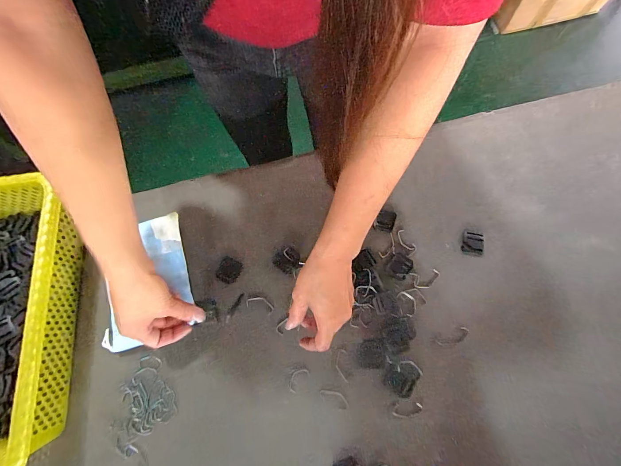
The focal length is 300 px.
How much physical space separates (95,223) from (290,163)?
271 millimetres

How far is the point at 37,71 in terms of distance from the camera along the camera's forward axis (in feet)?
0.74

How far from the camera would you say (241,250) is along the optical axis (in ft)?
1.44

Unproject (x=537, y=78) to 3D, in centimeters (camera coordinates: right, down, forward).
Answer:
(95.7, -65.2, 125.8)

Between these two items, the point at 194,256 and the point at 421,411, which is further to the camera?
the point at 194,256

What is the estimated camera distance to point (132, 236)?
299 millimetres

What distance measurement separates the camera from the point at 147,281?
30.6 centimetres

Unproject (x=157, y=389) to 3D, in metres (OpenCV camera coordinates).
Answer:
(-0.203, 0.207, 0.394)

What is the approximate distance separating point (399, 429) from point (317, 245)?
255 millimetres

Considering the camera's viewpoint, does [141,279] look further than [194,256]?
No

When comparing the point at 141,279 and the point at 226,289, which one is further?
the point at 226,289

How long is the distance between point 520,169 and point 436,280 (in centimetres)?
21.9

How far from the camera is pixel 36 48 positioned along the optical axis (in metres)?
0.22

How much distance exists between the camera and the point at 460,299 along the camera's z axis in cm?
40.8

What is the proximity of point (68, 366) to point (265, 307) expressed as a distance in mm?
271

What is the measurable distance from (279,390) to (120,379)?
8.38 inches

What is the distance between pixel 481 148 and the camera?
457 millimetres

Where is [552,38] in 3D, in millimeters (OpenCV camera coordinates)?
(1028, -827, 1264)

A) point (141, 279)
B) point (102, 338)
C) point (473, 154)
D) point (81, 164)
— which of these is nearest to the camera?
point (81, 164)

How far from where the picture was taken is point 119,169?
290 millimetres

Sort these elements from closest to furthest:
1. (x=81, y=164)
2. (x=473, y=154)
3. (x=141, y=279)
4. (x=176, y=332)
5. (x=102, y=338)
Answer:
(x=81, y=164) → (x=141, y=279) → (x=176, y=332) → (x=102, y=338) → (x=473, y=154)

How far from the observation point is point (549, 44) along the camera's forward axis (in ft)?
4.15

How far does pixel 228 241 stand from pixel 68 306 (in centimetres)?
22.7
